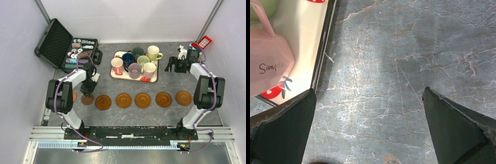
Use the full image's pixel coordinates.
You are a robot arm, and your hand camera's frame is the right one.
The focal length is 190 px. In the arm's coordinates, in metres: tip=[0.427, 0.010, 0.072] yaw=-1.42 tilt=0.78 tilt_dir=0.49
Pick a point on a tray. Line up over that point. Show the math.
Tray: pixel (304, 31)
Going straight down, the gripper lands at: (388, 78)
Gap right in the image ≈ -0.102 m
Gap up in the image ≈ 0.052 m
Image right, in the arm's axes = (cos(yaw), sin(yaw)) = (cos(-1.42), sin(-1.42)) = (0.150, -0.989)
Image up, in the arm's axes = (-sin(yaw), cos(yaw)) = (0.989, 0.150)
Move = gap right · image right + gap up · image up = -0.102 · (0.150, -0.989) + 0.052 · (0.989, 0.150) = (0.036, 0.109) m
Target = tip + move = (0.427, 0.010) + (0.036, 0.109) = (0.463, 0.119) m
Distance to move = √(0.036² + 0.109²) = 0.115 m
Lined up before moving (within 0.02 m)? 0.115 ≥ 0.02, so no
